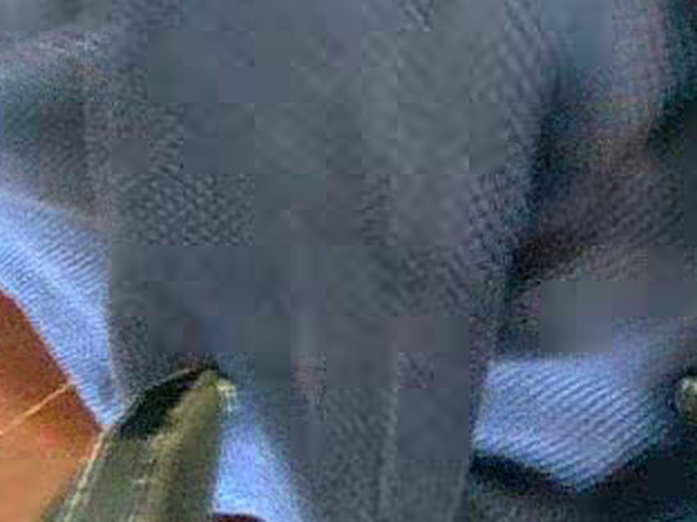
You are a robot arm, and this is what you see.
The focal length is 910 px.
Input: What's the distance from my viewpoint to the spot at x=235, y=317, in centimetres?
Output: 10.8
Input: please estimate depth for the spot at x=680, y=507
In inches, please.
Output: 4.1
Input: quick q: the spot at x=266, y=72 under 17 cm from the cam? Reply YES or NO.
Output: YES
